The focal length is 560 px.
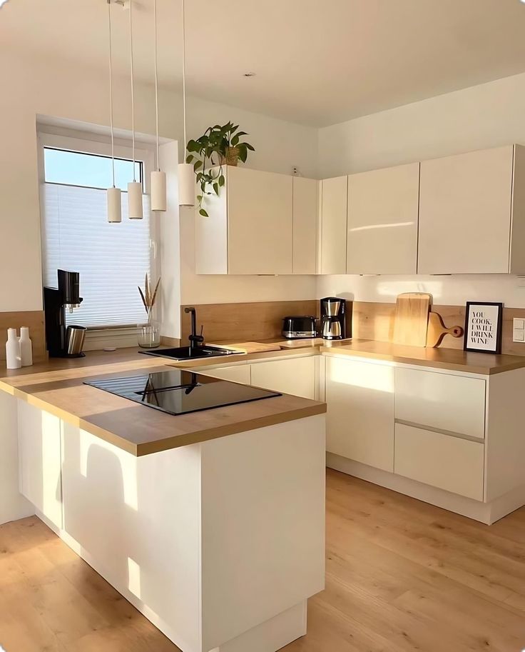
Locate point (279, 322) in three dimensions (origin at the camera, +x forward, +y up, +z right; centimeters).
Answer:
(439, 3, 14)

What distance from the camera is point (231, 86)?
141 inches

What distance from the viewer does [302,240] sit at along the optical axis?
409 centimetres

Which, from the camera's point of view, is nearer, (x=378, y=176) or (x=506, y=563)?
(x=506, y=563)

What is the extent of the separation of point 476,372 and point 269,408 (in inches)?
57.4

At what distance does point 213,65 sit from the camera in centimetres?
321

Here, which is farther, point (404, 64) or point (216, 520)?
point (404, 64)

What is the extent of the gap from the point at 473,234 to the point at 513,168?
405 mm

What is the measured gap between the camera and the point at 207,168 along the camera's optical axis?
3871 mm

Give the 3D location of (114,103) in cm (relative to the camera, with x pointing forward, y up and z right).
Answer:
(344, 136, -90)

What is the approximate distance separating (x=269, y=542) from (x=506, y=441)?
1754mm

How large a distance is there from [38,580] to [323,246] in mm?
2807

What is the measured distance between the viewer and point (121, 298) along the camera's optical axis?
3770 millimetres

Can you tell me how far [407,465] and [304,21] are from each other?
2.46 metres

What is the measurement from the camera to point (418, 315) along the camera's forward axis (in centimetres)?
384

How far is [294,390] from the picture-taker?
3.70 meters

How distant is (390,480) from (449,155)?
2155mm

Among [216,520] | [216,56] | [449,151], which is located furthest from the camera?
[449,151]

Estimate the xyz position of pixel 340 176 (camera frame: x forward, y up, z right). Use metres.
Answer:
(4.44, 1.18, 0.62)

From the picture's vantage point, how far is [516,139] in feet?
11.1

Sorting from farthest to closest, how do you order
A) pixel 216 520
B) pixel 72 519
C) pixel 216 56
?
pixel 216 56 → pixel 72 519 → pixel 216 520

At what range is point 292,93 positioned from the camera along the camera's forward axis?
3.70 meters

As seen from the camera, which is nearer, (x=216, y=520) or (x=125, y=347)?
(x=216, y=520)
